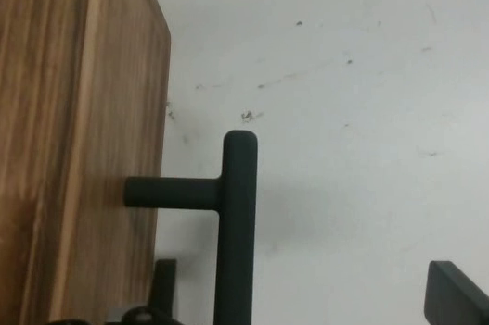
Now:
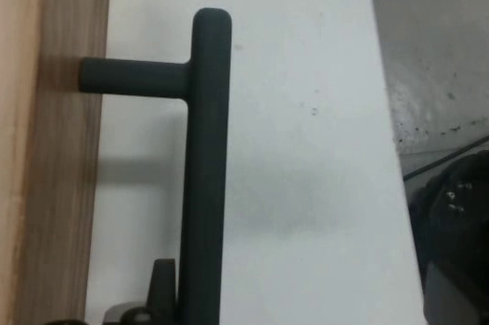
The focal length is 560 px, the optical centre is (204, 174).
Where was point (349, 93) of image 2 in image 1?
out of view
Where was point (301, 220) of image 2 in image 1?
out of view
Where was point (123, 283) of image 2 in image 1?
out of view
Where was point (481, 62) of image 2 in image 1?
out of view
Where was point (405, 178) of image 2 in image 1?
out of view
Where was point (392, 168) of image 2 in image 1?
out of view
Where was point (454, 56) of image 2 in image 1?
out of view
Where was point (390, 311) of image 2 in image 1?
out of view
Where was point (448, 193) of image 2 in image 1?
out of view
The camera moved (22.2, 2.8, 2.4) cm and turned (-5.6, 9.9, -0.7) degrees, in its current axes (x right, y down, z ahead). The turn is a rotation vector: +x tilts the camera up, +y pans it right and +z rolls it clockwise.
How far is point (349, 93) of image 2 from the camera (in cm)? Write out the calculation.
In image 1: out of view, so can't triangulate
Depth by eye ≈ 28.4 cm
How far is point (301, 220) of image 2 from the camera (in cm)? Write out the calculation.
In image 1: out of view, so can't triangulate
Depth by eye ≈ 27.2 cm
